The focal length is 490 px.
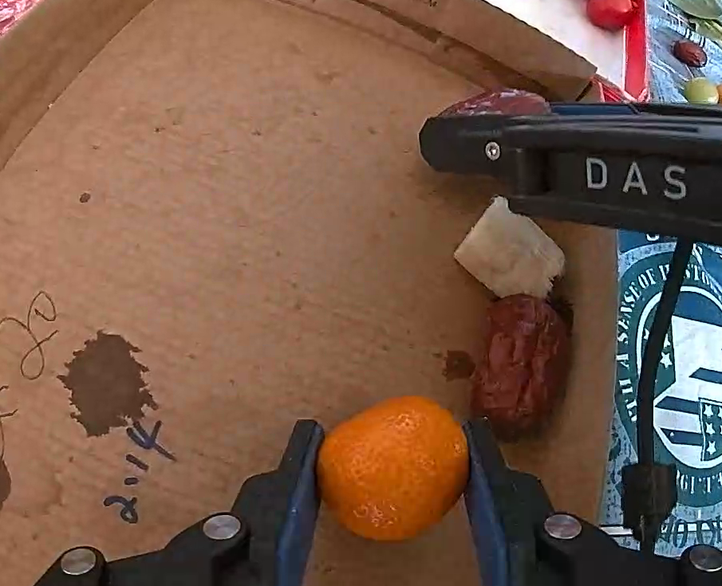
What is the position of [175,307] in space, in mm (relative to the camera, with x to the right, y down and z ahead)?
(-52, 4, 131)

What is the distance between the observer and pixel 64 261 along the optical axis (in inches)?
4.95

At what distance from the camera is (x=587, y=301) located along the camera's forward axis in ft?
0.48

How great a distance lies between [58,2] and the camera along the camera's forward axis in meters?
0.12

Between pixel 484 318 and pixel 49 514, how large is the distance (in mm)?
144

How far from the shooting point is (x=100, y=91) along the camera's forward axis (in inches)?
5.95

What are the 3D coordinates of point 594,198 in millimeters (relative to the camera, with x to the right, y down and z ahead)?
(41, -17, 80)

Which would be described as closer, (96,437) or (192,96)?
(96,437)

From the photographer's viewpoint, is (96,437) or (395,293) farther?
(395,293)

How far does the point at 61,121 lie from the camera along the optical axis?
0.468 ft

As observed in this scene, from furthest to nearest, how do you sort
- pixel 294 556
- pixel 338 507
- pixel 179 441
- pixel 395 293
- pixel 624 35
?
1. pixel 624 35
2. pixel 395 293
3. pixel 179 441
4. pixel 338 507
5. pixel 294 556

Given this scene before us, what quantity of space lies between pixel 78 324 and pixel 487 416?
0.12 metres

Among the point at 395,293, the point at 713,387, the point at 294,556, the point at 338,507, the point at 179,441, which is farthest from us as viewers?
the point at 713,387

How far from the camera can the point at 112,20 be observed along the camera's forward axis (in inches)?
6.19

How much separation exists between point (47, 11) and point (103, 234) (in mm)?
84

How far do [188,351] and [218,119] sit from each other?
8.3cm

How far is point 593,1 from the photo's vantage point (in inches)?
10.18

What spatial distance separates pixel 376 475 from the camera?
93 millimetres

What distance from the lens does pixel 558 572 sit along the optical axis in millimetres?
63

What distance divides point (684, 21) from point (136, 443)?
0.52 metres

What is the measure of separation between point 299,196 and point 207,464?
0.285ft

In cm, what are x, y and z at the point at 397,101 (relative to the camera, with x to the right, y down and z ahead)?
(1.4, -7.7, 18.7)

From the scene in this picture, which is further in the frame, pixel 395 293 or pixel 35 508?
pixel 395 293
